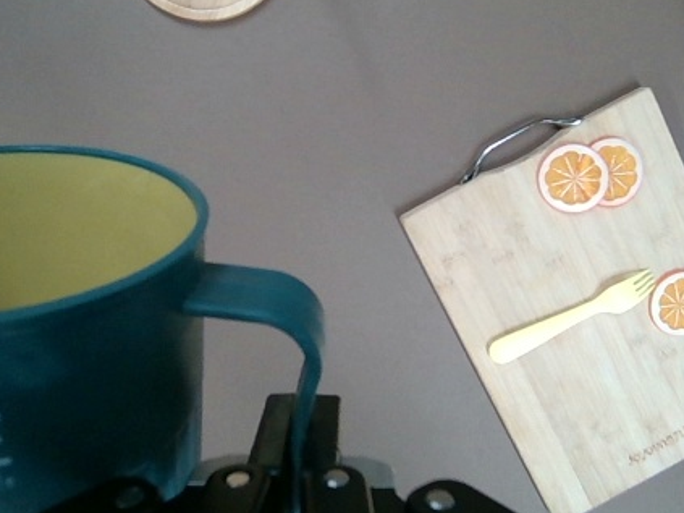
The spot at (170, 507) closer than the spot at (548, 474)?
[a] Yes
[b] No
=> [a]
Is the spot at (351, 512) at a shallower depth than the spot at (545, 272)?
[a] Yes
[b] No
=> [a]
Calculate the distance from the spot at (548, 474) to the spot at (644, 264).
[a] 39.5 cm
[b] 11.1 cm
[c] 20.9 cm
[d] 5.9 cm
=> [c]
Which of the spot at (644, 264) and the spot at (219, 266) is at the front, depth-wise?
[a] the spot at (219, 266)
[b] the spot at (644, 264)
=> [a]
